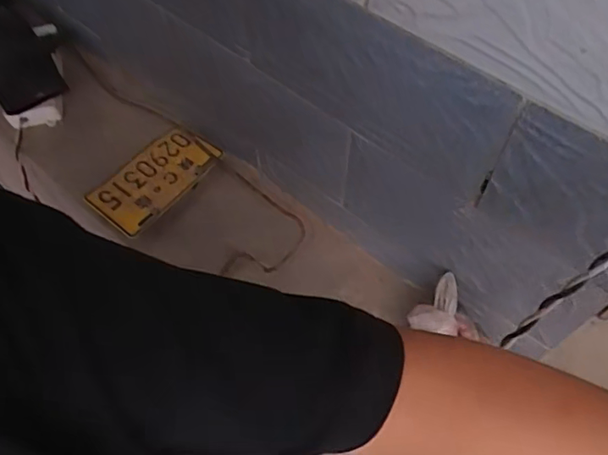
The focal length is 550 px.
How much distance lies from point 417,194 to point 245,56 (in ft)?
0.799

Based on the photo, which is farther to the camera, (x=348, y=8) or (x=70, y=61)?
(x=70, y=61)

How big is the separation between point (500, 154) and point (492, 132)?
0.070ft

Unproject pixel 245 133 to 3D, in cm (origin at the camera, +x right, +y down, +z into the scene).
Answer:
(-8.0, -12.9, 74.8)

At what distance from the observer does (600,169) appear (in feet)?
1.222

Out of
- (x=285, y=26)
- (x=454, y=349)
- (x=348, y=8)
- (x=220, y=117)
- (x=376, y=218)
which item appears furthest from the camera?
(x=220, y=117)

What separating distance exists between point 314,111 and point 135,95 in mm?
390

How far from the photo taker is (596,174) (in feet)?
1.239

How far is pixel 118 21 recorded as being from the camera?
2.489 ft

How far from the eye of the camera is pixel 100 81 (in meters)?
0.891

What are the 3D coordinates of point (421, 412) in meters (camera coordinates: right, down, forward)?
(0.056, 0.089, 0.264)

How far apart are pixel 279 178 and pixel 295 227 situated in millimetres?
84

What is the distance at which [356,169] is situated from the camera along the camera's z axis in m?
0.611

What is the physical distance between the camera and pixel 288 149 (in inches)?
26.87

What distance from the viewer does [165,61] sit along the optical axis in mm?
750

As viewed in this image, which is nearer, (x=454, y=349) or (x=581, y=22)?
(x=454, y=349)

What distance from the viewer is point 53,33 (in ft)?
2.935

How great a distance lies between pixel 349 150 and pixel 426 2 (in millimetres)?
227

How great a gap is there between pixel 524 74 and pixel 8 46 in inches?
31.48

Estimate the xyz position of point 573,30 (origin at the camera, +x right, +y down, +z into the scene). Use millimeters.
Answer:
(156, -115, 317)

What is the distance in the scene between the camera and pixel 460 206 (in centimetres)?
51.2

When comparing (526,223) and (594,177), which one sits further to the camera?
(526,223)

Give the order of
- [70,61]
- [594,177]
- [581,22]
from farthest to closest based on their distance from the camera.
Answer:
1. [70,61]
2. [594,177]
3. [581,22]
